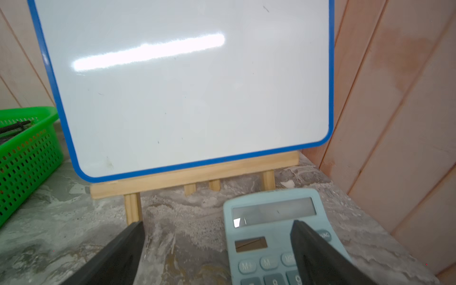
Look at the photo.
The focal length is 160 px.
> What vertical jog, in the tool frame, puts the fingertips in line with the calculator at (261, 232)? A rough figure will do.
Down: 78 millimeters
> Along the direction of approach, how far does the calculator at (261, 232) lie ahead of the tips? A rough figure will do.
55 millimeters
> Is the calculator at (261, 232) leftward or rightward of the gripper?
Right
